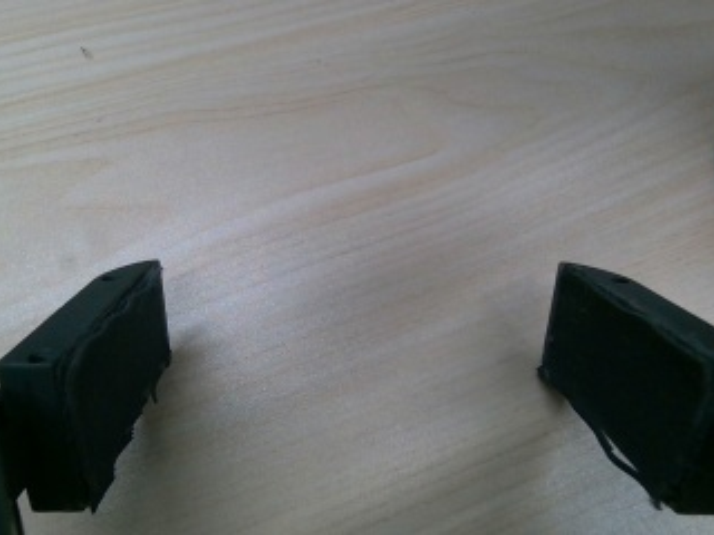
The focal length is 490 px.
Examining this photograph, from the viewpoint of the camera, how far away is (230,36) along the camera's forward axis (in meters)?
0.15

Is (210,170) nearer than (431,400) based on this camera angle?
No

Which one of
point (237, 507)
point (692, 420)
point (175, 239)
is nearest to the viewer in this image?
point (692, 420)

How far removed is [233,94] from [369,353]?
8.5 centimetres

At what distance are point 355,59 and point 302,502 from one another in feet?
0.40

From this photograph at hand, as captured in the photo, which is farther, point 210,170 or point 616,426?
point 210,170

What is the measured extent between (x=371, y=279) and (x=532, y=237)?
0.04 m

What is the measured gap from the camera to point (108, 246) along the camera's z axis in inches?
4.35

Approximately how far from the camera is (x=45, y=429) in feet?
0.18

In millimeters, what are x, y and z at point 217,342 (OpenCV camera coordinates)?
(-30, 16, 102)

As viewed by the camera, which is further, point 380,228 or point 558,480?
point 380,228

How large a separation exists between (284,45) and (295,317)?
9.1 cm

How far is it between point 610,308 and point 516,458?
36 mm

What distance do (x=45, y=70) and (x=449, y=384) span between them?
0.14 metres

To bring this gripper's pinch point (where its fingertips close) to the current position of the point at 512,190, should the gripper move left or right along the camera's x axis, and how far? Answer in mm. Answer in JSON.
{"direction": "right", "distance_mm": 39}

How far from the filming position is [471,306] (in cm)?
11.0

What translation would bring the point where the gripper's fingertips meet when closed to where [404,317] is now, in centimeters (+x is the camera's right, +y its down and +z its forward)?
(1.0, 0.3, -0.6)

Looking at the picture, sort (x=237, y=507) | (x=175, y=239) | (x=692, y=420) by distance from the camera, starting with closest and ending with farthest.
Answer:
(x=692, y=420) → (x=237, y=507) → (x=175, y=239)

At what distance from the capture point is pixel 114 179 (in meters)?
0.12

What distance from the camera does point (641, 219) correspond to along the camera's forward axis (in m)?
0.12

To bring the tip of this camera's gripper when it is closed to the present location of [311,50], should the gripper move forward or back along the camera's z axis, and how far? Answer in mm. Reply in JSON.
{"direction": "forward", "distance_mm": 34}

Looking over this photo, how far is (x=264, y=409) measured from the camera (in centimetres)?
9.6

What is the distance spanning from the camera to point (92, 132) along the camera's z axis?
127 mm

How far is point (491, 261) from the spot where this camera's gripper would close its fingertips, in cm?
3.3

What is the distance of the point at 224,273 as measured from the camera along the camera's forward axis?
110 mm

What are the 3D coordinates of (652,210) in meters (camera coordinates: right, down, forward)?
(0.073, -0.014, 0.127)

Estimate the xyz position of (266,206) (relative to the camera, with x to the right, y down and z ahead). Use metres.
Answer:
(-0.023, -0.015, 0.119)
